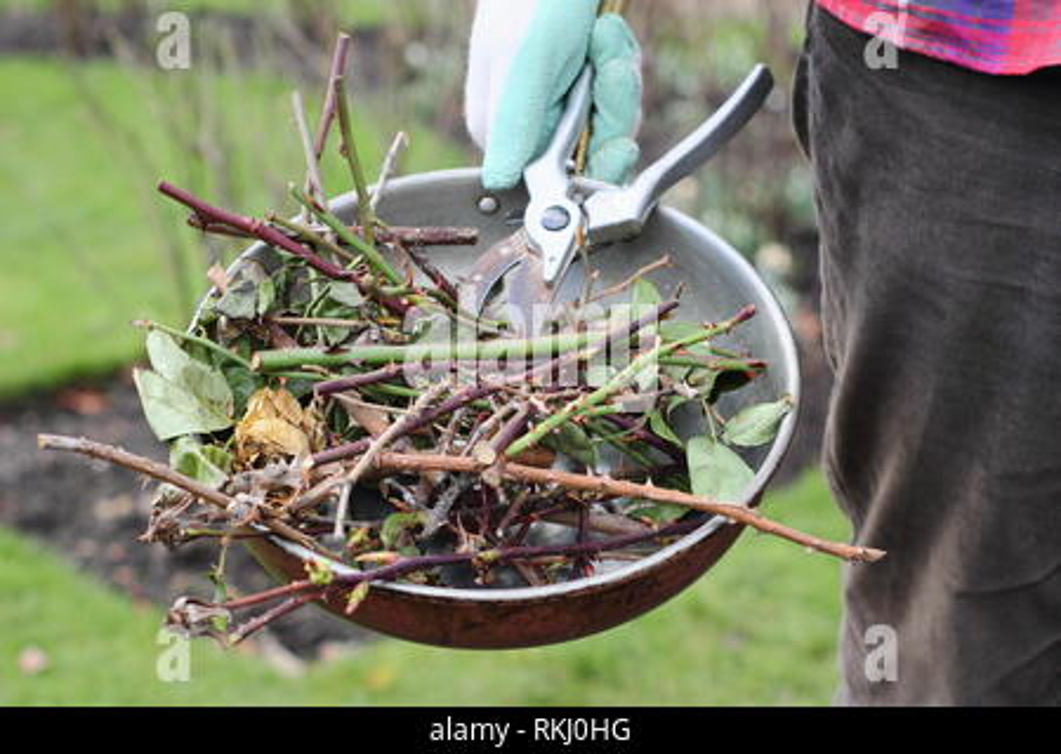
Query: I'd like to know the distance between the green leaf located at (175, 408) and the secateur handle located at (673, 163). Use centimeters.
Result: 28.3cm
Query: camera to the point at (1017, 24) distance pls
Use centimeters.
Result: 95.2cm
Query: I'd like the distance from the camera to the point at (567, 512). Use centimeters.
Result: 96.0cm
